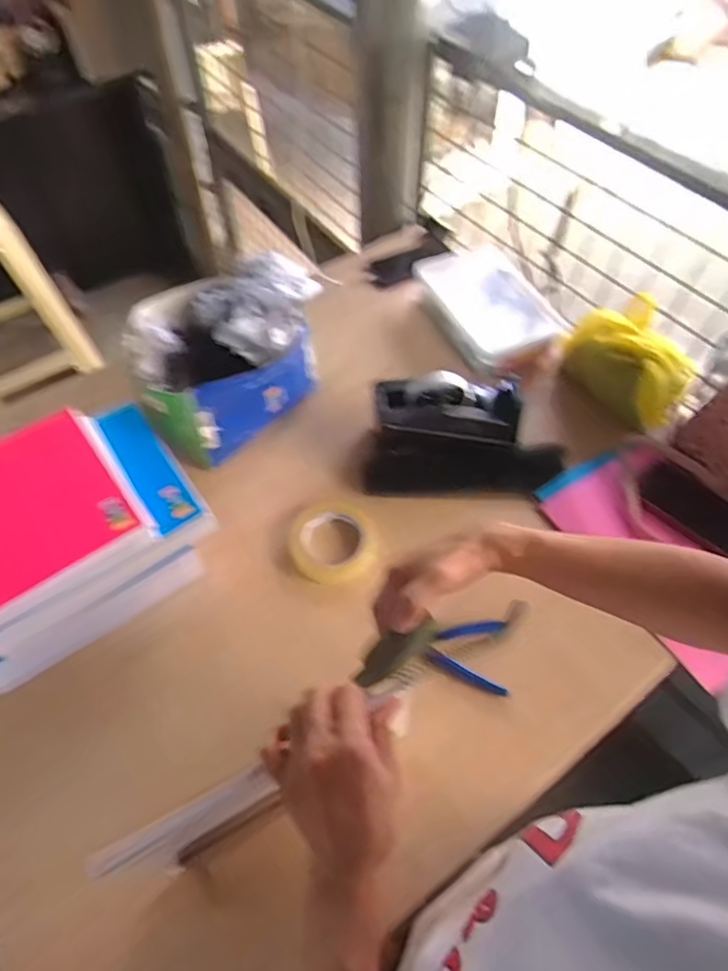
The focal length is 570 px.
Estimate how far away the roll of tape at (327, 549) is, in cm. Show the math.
Endpoints: (286, 543), (377, 543)
Physical size ≈ 11.4 cm
Size in pixels = 377 − 286 = 91 px
Distance from the camera = focal length × physical size / size in pixels = 570 × 11.4 / 91 = 71.4 cm
